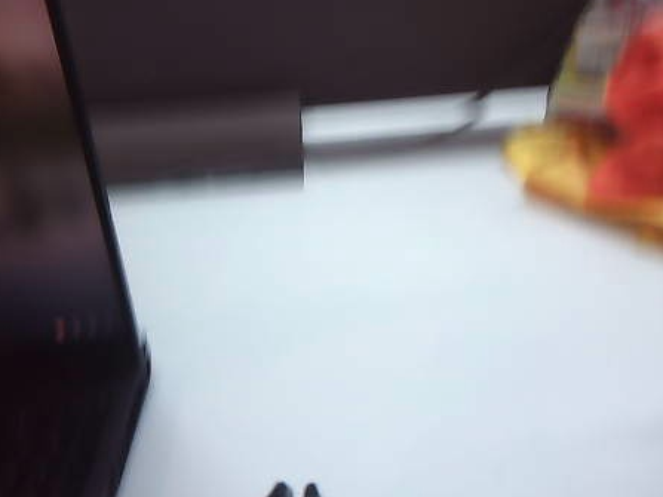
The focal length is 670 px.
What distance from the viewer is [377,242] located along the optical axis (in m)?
0.580

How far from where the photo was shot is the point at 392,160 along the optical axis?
2.409 ft

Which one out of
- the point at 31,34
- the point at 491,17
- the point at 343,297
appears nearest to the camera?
the point at 31,34

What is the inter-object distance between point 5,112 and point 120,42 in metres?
0.409

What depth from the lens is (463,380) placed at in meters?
0.420

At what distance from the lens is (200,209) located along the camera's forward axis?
0.672 m

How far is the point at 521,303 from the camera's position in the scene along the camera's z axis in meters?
0.483

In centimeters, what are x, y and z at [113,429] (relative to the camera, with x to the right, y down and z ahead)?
(-12.1, 10.0, 38.5)

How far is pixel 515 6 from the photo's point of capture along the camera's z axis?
29.06 inches

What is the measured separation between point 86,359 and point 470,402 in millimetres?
241

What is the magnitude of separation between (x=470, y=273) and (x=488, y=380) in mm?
123

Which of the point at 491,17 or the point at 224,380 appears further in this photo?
the point at 491,17

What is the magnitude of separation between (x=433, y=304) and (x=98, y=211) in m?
0.240

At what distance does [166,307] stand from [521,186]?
351 mm

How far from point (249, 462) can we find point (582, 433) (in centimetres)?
18.4

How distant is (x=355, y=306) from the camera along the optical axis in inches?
19.73

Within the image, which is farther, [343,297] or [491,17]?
[491,17]

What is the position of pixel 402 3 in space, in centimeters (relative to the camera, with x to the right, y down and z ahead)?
(7.8, -26.8, 72.9)

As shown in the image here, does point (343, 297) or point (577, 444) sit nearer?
point (577, 444)

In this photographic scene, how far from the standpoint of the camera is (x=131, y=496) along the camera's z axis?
370mm

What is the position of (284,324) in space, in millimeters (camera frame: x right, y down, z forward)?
(-34, 55, 492)

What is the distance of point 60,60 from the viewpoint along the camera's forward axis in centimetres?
35.3

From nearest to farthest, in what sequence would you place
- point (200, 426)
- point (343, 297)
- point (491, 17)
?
point (200, 426) → point (343, 297) → point (491, 17)
